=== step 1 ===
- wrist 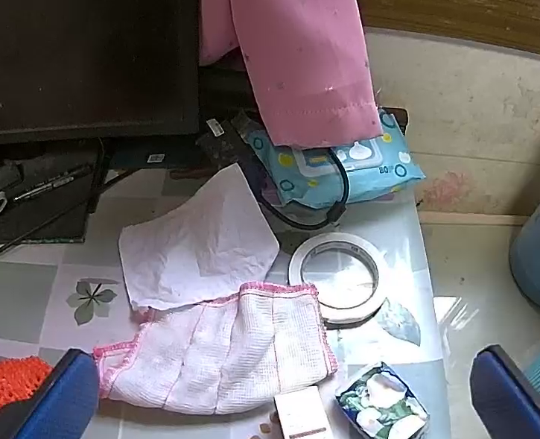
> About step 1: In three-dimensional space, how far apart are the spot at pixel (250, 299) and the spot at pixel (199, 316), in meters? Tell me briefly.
It comes to 0.059 m.
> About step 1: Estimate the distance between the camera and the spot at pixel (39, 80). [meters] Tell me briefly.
Its depth is about 0.402 m.
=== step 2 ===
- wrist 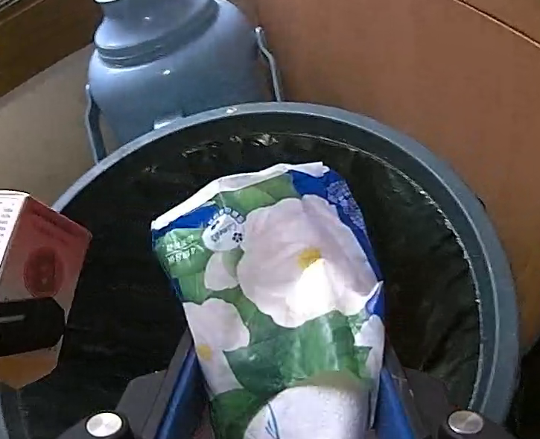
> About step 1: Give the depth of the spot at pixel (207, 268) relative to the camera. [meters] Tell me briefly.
Maybe 0.460 m.
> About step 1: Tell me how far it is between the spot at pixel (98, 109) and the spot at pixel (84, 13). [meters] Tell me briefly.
0.104 m or so.
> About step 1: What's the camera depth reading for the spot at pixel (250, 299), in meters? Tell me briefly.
0.397 m from the camera.
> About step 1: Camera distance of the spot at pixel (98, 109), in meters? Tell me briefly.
I'd estimate 0.434 m.
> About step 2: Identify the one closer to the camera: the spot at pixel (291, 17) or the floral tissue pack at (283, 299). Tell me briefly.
The floral tissue pack at (283, 299), I think.
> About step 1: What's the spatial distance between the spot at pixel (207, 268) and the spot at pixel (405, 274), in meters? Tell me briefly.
Best guess: 0.202 m.
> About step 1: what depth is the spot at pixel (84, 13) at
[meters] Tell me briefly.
The camera is 0.363 m from the spot at pixel (84, 13).
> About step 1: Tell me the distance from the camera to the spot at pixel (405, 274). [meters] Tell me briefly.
0.461 m from the camera.
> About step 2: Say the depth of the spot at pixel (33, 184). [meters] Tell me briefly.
It's about 0.548 m away.
